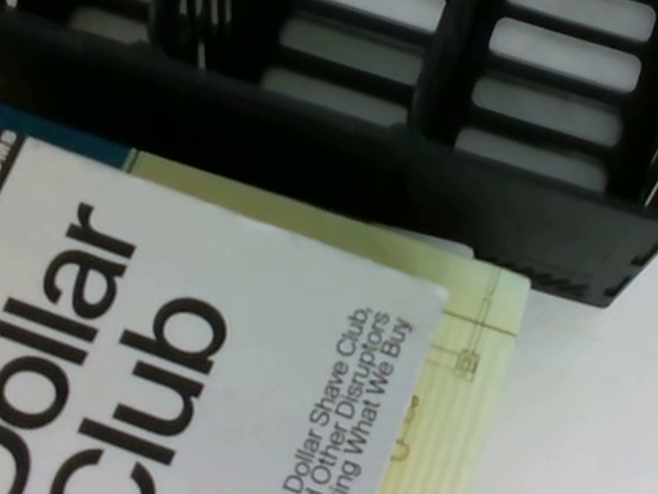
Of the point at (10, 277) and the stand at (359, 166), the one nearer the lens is the point at (10, 277).
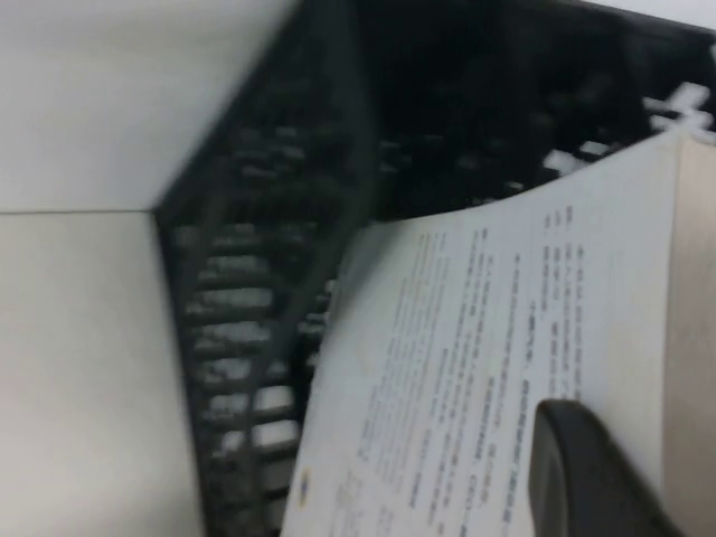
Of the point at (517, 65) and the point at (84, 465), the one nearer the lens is the point at (517, 65).
